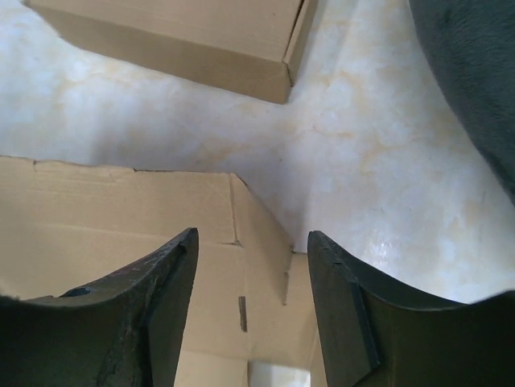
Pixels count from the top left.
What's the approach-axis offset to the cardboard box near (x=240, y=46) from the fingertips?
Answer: About 0.181 m along the axis.
